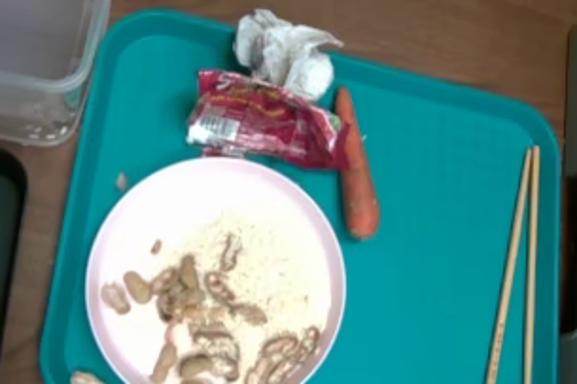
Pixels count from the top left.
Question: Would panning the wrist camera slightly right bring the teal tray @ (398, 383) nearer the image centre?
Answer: yes

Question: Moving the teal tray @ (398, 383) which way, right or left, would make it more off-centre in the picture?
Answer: right

